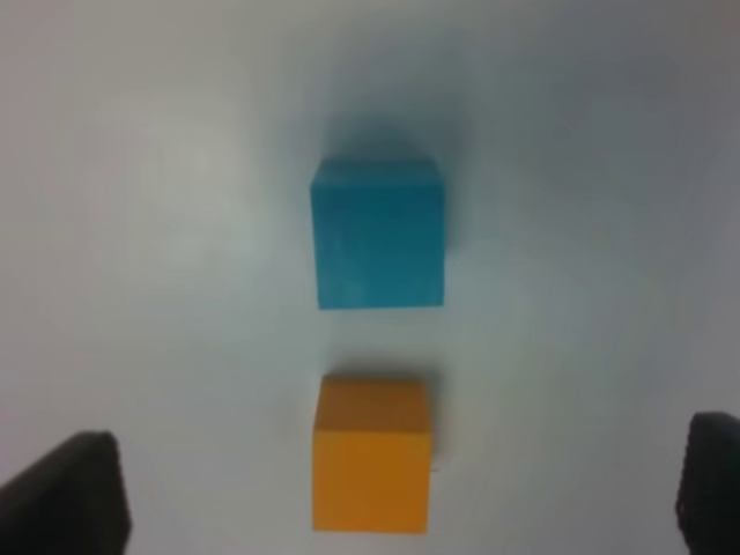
How far am I from the matte blue cube near 378,211, measured at the fingertips? Give it in meters. Digits only.
Answer: 0.107
How much approach distance remains between the fingertips and the orange cube near 374,427? Give it in meters. Digits only.
Answer: 0.103
Is the orange cube near 374,427 on the gripper's line, within 0.032 metres? Yes or no?
Answer: no
